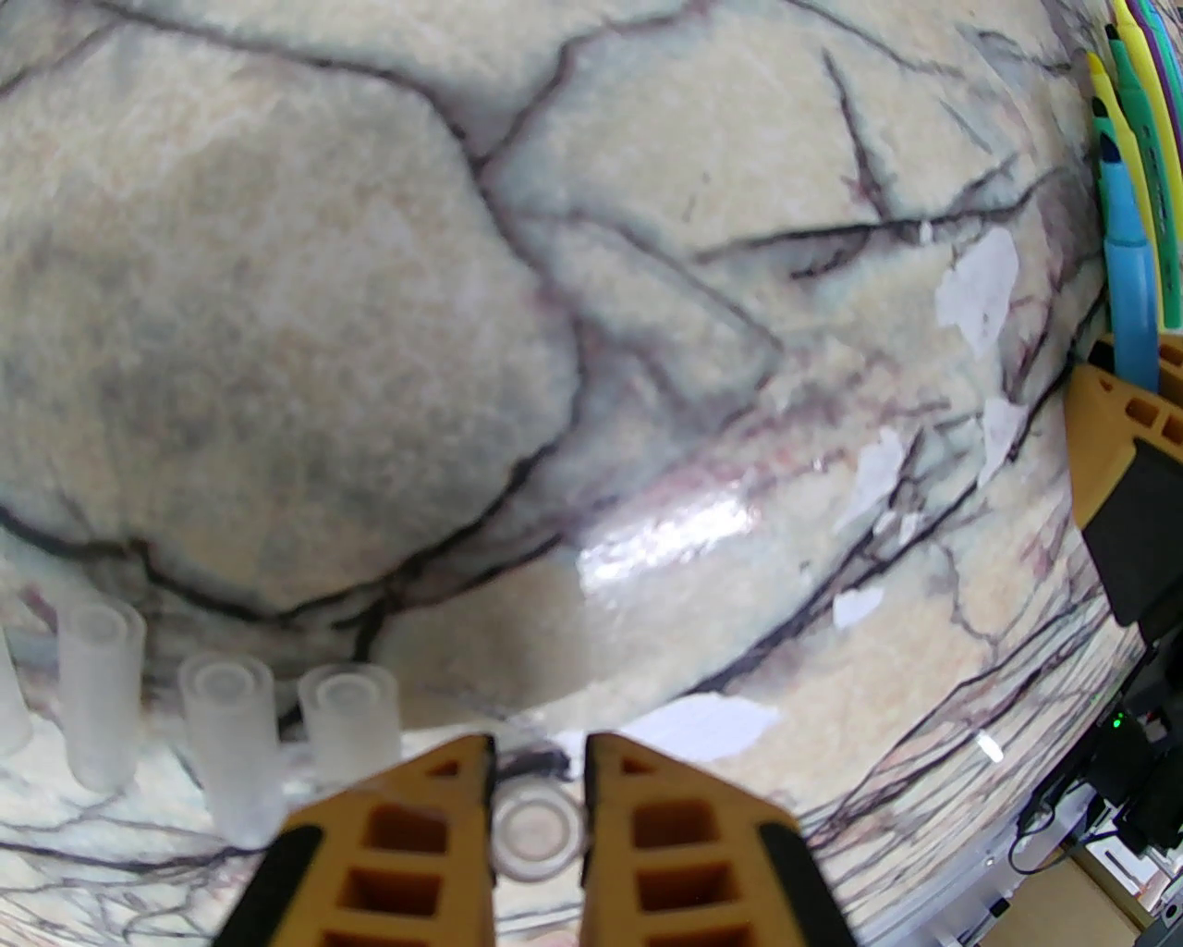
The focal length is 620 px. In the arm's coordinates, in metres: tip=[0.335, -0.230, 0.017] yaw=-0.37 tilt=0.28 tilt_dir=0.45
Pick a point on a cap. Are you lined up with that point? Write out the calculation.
Cap: pixel (536, 828)
Going straight down, the gripper lands at: (504, 739)
Offset right in the picture ≈ -0.002 m
Offset up in the picture ≈ 0.007 m, after correcting for the viewing angle (in raw pixels, the point is below the landing spot)
Picture right, in the arm's axes = (cos(yaw), sin(yaw)) = (cos(-0.37), sin(-0.37)) = (0.932, -0.362)
Picture up, in the arm's axes = (-sin(yaw), cos(yaw)) = (0.362, 0.932)
Move = offset right * picture right + offset up * picture up = -0.002 * (0.932, -0.362) + 0.007 * (0.362, 0.932) = (0.001, 0.007) m
New position = tip + move = (0.335, -0.230) + (0.001, 0.007) = (0.336, -0.223) m
Distance to move = sqrt(0.001^2 + 0.007^2) = 0.007 m
Lined up (within 0.02 m)? 0.007 < 0.02, so yes
